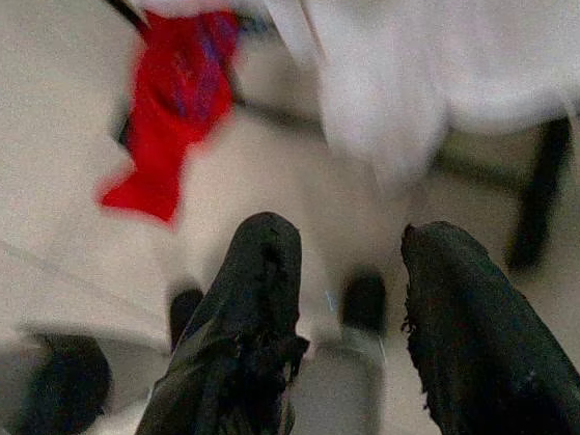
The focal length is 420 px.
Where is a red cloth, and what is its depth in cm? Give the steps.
Location: (181, 88)
Opposite edges: (134, 100), (216, 122)
Size in pixels = sqrt((216 - 134)^2 + (122 - 100)^2) = 85 px
Actual size ≈ 14.4 cm
Distance = focal length * actual size / size in pixels = 420 * 14.4 / 85 = 71.2 cm
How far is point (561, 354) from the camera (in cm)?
6.2
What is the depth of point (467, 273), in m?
0.073
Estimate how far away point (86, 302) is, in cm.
70.5
